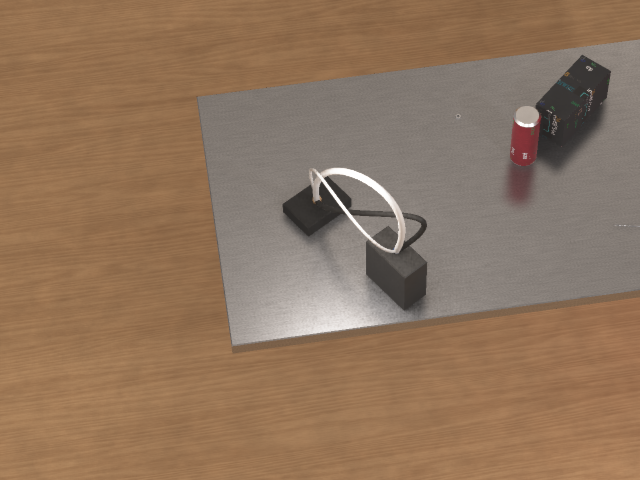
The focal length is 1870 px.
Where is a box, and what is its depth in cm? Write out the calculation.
Location: (572, 100)
Endpoints: (540, 134), (602, 66)
Apparent size = √((602 − 540)² + (134 − 66)²) = 92 px
Actual size ≈ 18.4 cm
Depth = focal length × actual size / apparent size = 1870 × 18.4 / 92 = 374.0 cm
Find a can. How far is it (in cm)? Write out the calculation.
Location: (525, 135)
Endpoints: (512, 134), (538, 137)
Apparent size = √((538 − 512)² + (137 − 134)²) = 26 px
Actual size ≈ 5.0 cm
Depth = focal length × actual size / apparent size = 1870 × 5.0 / 26 = 359.6 cm
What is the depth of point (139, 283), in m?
4.394
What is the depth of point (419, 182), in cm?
371.0
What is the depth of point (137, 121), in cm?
466.8
